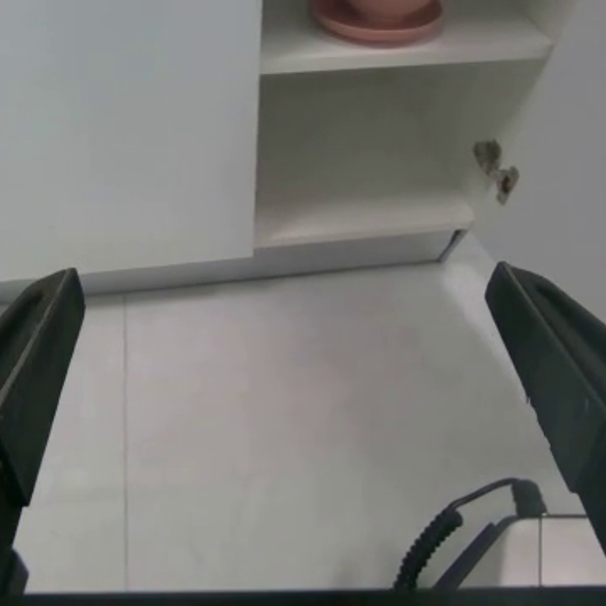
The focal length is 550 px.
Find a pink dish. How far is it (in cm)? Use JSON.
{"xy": [386, 34], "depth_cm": 66.3}
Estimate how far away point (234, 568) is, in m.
0.673
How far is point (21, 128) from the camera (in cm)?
62.9
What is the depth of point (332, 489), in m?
0.740
